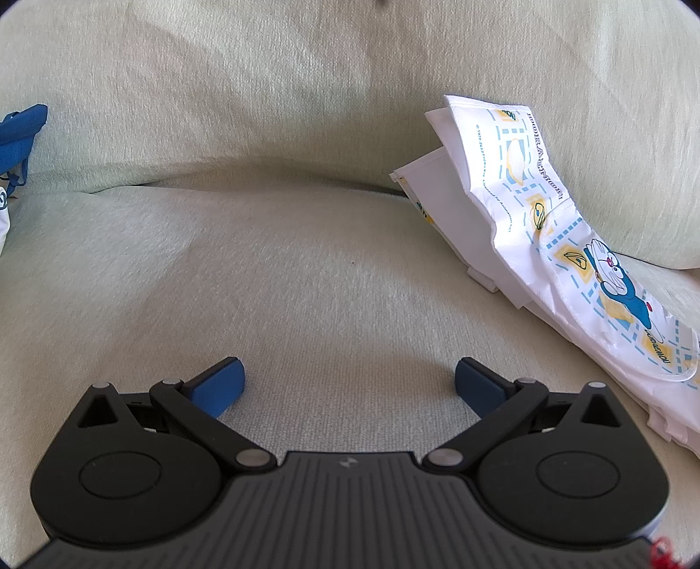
Depth ordering question: the spot at pixel (202, 312) in front of the spot at pixel (155, 157) relative to the camera?
[A] Yes
[B] No
[A]
Figure out the depth difference between the spot at pixel (499, 162) and the closer spot at pixel (309, 376)
[A] 246 millimeters
[B] 41 millimeters
[C] 74 millimeters
[D] 135 millimeters
[B]
Of the spot at pixel (409, 250) and the spot at pixel (390, 167), which is a longer way from the camera?
[A] the spot at pixel (409, 250)
[B] the spot at pixel (390, 167)
[B]
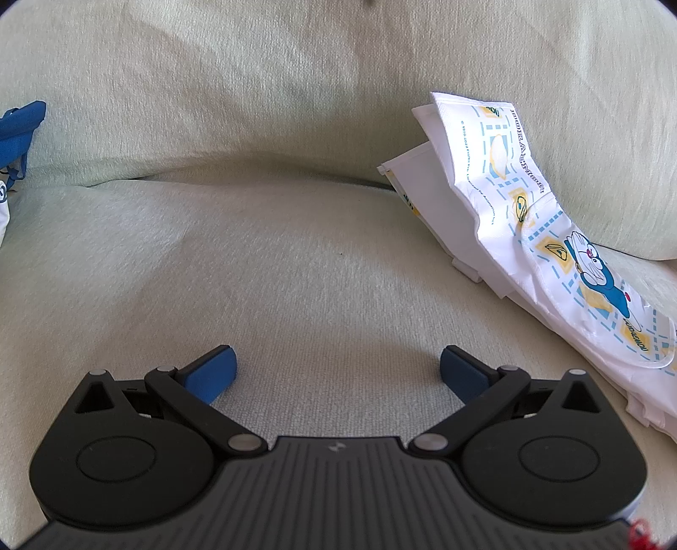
Depth ordering question: the spot at pixel (422, 352) in front of the spot at pixel (216, 281) relative to the camera?
[A] No
[B] Yes
[B]
Figure out the depth difference between the spot at pixel (447, 319) and the closer spot at pixel (434, 361)
Report lengths in millimetres.
22 millimeters.
Of the spot at pixel (382, 291) and the spot at pixel (222, 147), which is a longer way from the camera?
[A] the spot at pixel (382, 291)
[B] the spot at pixel (222, 147)
[B]
